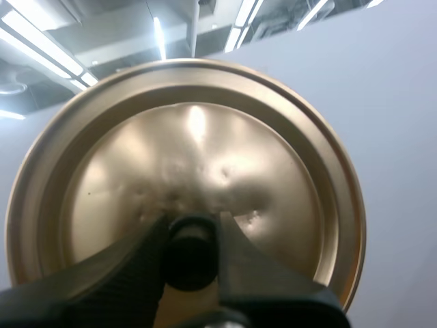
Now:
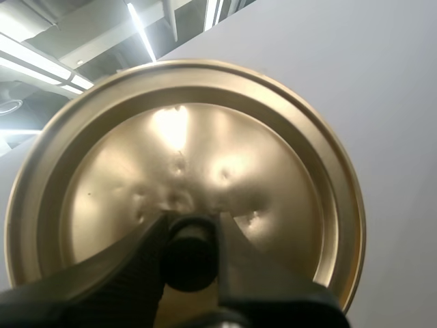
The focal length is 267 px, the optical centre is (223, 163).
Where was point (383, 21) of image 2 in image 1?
[410, 77]
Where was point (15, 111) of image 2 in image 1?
[17, 95]
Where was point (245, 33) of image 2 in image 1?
[271, 59]
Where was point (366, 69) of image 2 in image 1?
[386, 121]
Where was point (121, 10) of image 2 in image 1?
[147, 22]
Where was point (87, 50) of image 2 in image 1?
[104, 52]
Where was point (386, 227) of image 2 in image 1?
[382, 292]
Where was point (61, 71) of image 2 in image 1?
[73, 66]
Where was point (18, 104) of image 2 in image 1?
[22, 88]
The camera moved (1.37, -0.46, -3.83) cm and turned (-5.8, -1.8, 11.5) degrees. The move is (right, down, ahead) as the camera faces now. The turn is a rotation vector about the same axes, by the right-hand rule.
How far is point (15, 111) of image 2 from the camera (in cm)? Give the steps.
Same point in image 1: (17, 95)
Lens distortion: small
Without the rotation = (17, 95) rotated by (5.8, 1.8, -11.5) degrees = (14, 110)
Disparity in x = 14 - 15 = -1 px, too small to triangulate
Depth ~ 300.6 cm
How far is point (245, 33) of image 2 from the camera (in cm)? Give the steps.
Same point in image 1: (271, 59)
Lens distortion: small
Without the rotation = (271, 59) rotated by (5.8, 1.8, -11.5) degrees = (256, 17)
Disparity in y = 17 - 33 = -16 px
Pixels from centre = 17 - 163 = -146 px
Depth = (focal length * move down - pixels from centre * move ahead) / disparity = (267 * (-0.46) - (-146) * (-3.83)) / (-16) = (-122.82 - 559.18) / (-16) = -682 / (-16) = 42.6 cm
